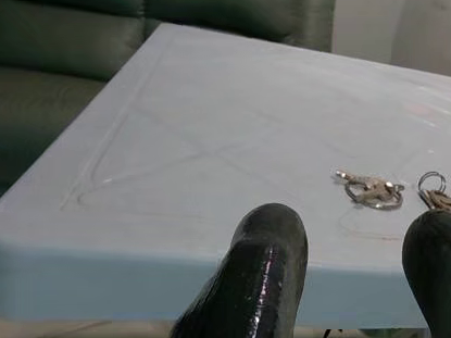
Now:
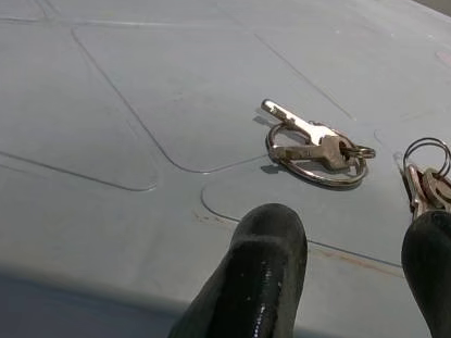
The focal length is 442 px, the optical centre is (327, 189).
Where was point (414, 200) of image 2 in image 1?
[431, 207]
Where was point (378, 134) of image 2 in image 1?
[396, 173]
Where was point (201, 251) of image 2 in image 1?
[357, 248]
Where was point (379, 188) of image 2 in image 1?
[411, 205]
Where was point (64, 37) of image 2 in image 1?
[219, 160]
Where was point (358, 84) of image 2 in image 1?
[368, 145]
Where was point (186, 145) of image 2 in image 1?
[315, 203]
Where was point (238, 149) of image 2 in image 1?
[338, 200]
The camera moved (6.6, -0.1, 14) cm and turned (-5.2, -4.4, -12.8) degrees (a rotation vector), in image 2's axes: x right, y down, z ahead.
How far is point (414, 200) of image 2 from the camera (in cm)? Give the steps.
Match in image 1: (431, 207)
Lens distortion: small
Without the rotation = (431, 207) rotated by (5.2, 4.4, 12.8) degrees = (465, 194)
Parallax in x = 465 - 414 = 51 px
Pixels from centre = 465 - 327 = 138 px
Depth = (focal length * move right - pixels from centre * move ahead) / parallax = (442 * 6.6 - 138 * 14) / 51 = (2917.2 - 1932) / 51 = 985.2 / 51 = 19.3 cm
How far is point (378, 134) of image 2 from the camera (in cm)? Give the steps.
Match in image 1: (396, 173)
Lens distortion: small
Without the rotation = (396, 173) rotated by (5.2, 4.4, 12.8) degrees = (438, 152)
Parallax in x = 438 - 378 = 60 px
Pixels from centre = 438 - 327 = 111 px
Depth = (focal length * move right - pixels from centre * move ahead) / parallax = (442 * 6.6 - 111 * 14) / 60 = (2917.2 - 1554) / 60 = 1363.2 / 60 = 22.7 cm
